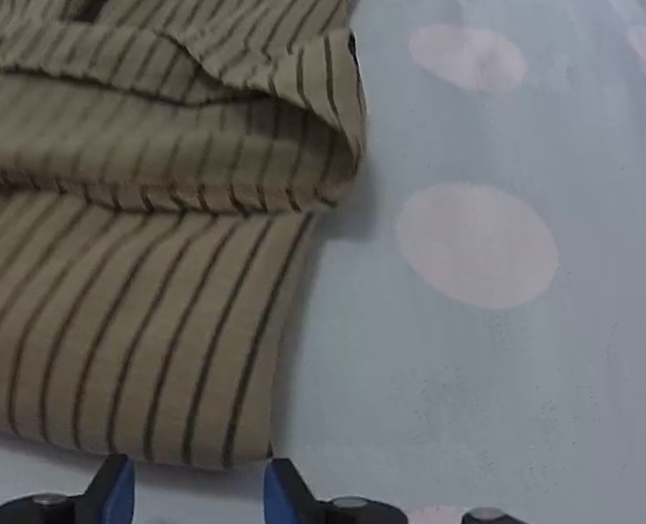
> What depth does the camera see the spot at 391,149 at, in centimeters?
The depth is 28.5 cm.
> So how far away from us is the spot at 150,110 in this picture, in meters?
The depth is 0.253 m.
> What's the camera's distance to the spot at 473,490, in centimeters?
It's about 18.8 cm away.
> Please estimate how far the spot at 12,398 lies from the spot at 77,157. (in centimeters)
It comes to 9.8 cm.
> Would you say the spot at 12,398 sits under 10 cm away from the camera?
No.
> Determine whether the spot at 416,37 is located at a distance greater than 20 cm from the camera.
Yes.
